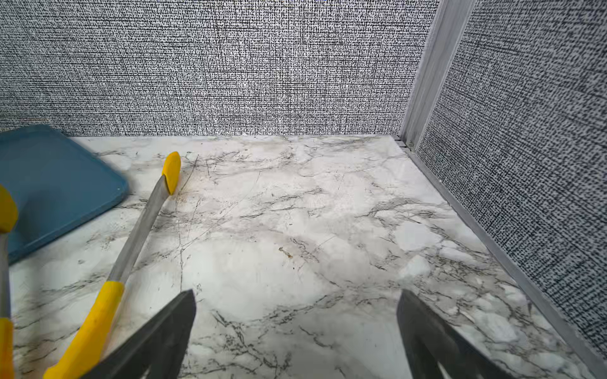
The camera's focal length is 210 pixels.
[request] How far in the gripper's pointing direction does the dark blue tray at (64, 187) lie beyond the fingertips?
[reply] 203 mm along the approach axis.
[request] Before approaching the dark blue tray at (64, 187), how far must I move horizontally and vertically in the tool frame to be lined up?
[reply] Move the gripper 333 mm left and 52 mm down.
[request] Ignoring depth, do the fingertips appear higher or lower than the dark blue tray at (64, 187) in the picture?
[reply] In the picture, the fingertips appear lower than the dark blue tray at (64, 187).
